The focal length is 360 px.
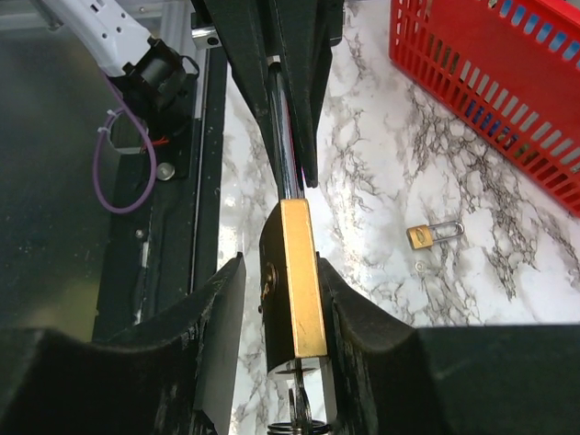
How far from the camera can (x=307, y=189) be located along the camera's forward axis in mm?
525

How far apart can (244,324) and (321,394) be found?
127 millimetres

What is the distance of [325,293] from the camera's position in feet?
0.344

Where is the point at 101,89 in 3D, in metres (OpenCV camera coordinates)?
(-0.327, -0.222, 0.625)

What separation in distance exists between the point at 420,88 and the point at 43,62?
0.673 m

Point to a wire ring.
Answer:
(298, 422)

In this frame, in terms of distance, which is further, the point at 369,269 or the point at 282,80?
the point at 369,269

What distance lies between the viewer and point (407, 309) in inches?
17.83

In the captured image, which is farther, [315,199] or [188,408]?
[315,199]

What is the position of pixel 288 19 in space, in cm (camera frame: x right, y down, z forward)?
(-0.1, -7.4, 13.5)

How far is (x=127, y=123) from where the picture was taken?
594 millimetres

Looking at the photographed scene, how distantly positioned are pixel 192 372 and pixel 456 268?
46.0 centimetres

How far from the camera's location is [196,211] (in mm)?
530

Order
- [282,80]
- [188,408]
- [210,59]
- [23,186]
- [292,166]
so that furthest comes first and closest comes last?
1. [210,59]
2. [23,186]
3. [282,80]
4. [292,166]
5. [188,408]

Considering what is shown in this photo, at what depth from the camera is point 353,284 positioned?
0.470 metres

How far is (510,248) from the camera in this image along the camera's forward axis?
0.471 meters

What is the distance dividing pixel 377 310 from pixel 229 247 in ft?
1.396

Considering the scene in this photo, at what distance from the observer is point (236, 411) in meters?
0.425
